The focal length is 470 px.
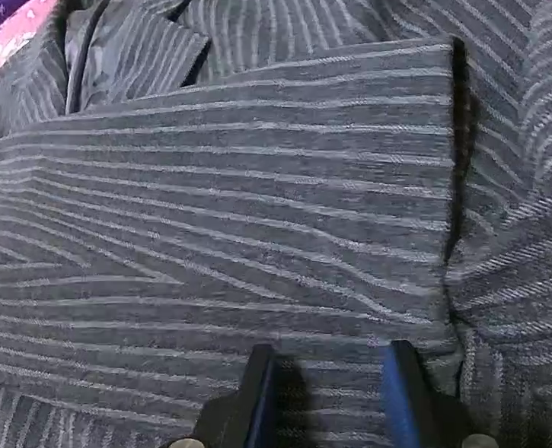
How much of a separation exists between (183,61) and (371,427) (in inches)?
7.42

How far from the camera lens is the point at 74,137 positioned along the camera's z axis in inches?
8.77

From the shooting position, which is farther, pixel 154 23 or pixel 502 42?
pixel 154 23

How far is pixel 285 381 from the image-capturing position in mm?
106

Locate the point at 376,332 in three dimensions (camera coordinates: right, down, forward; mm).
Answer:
(23, 25, 103)

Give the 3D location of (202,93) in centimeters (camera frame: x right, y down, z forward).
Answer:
(-2.9, -5.1, 17.9)

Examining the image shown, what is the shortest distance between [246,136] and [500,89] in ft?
0.277

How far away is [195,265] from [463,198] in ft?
0.253

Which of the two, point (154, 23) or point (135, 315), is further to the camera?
point (154, 23)

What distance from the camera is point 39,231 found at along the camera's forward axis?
0.603 ft

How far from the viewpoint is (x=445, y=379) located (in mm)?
91

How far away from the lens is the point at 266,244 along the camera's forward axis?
12.9 cm

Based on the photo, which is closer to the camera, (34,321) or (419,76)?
(419,76)

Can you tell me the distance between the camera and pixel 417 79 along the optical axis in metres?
0.126

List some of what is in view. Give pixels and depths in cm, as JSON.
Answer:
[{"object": "grey pinstriped jacket", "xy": [287, 190], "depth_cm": 13.4}]

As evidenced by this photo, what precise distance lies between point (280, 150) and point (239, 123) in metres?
0.026

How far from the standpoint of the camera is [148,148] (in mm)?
183

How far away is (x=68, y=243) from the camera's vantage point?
17.1 cm
